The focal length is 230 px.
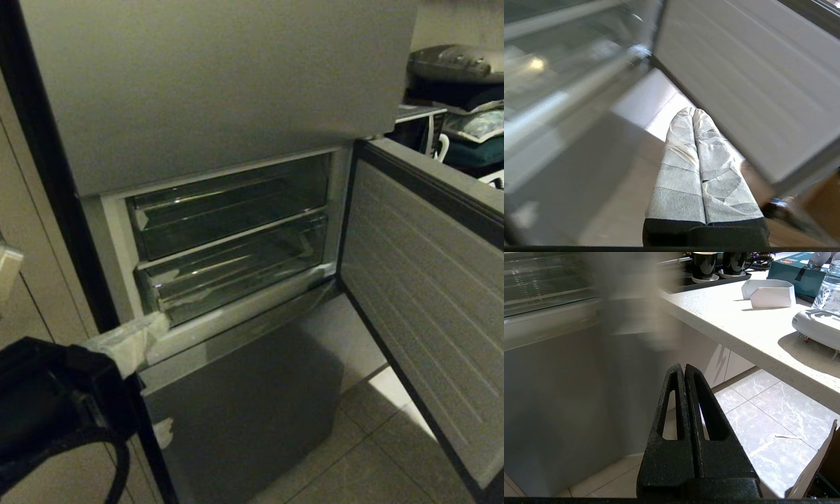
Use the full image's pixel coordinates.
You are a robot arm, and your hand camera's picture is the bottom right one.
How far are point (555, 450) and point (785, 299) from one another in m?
1.035

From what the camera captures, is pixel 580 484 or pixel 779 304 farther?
pixel 580 484

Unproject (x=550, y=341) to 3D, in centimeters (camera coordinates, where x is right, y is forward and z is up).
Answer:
(-37.0, 66.7, 11.0)

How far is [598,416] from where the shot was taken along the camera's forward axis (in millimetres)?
959

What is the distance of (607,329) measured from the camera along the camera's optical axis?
775 millimetres

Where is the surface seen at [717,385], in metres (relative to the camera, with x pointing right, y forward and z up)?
(0.349, 1.738, -0.056)

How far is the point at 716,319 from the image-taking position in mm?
657

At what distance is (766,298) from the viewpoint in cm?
71.6

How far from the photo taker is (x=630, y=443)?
123.3 cm

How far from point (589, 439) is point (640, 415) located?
0.271 meters

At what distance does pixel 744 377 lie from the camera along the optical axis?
1.827m

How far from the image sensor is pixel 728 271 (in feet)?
3.103

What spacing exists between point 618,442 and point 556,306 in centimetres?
72.8

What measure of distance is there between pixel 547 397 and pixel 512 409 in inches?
4.27

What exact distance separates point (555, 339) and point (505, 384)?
203mm

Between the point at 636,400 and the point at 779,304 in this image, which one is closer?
the point at 779,304

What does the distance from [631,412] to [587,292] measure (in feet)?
1.896

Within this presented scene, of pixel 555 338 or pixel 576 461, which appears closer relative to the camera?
pixel 555 338

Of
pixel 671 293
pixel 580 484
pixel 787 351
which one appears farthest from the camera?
pixel 580 484

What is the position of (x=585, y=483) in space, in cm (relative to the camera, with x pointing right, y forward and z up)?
(-46.0, 116.6, -55.3)

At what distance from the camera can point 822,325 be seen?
19.31 inches

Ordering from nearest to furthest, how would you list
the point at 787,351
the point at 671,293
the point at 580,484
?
the point at 787,351
the point at 671,293
the point at 580,484

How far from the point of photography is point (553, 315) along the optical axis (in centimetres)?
69.4
